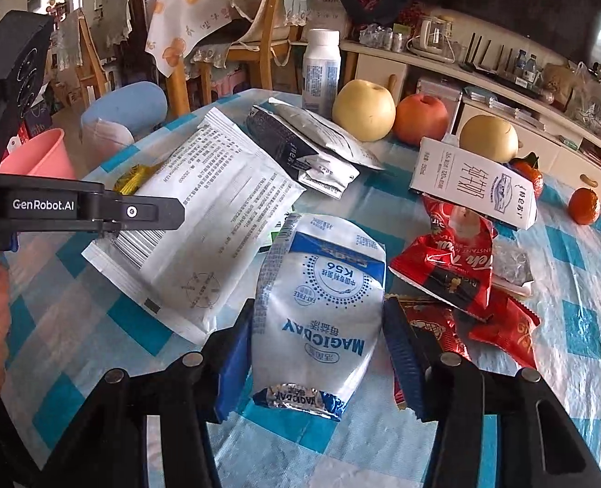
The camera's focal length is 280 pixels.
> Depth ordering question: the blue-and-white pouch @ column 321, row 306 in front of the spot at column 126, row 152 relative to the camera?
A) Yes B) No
A
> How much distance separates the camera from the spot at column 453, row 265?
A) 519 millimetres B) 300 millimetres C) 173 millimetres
C
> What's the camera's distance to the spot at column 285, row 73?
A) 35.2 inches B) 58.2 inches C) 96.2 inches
B
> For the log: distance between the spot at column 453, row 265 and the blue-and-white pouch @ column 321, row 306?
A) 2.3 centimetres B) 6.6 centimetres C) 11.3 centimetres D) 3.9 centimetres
C
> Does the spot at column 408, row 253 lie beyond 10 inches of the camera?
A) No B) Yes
A
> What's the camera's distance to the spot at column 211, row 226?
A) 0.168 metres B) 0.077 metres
A
